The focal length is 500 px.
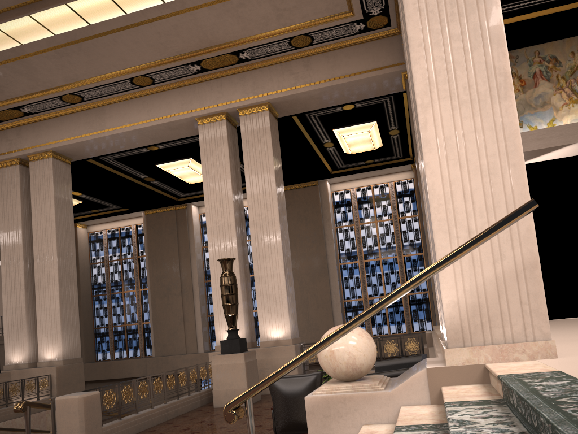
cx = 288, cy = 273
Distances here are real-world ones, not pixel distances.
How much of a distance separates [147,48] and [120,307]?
40.2ft

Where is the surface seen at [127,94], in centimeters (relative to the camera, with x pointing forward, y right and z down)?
(1188, -386, -430)

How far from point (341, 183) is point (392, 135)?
3897 millimetres

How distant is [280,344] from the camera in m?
10.6

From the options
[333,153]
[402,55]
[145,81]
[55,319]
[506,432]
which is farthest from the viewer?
[333,153]

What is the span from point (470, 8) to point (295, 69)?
7571mm

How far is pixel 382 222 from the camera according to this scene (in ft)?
57.7

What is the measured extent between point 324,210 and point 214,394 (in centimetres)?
984

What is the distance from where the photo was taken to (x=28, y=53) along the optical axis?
32.9 ft

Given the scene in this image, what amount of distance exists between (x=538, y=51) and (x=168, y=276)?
1396 cm

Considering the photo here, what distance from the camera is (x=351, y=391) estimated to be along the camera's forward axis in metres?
3.86

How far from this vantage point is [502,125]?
3676 millimetres

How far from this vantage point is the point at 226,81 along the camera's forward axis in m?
11.3

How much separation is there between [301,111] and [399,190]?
6892 mm

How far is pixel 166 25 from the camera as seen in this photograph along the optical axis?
9563 millimetres

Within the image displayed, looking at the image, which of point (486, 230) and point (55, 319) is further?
point (55, 319)

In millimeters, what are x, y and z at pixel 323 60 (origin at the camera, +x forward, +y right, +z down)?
(10691, 746, -4583)

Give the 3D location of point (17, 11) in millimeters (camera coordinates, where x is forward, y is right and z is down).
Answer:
(8863, -4834, -4674)

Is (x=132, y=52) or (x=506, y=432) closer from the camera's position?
(x=506, y=432)

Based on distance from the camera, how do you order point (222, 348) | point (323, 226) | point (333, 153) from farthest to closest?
point (323, 226)
point (333, 153)
point (222, 348)

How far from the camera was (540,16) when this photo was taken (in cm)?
898

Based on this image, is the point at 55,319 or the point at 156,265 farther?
the point at 156,265

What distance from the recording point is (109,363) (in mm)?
19082
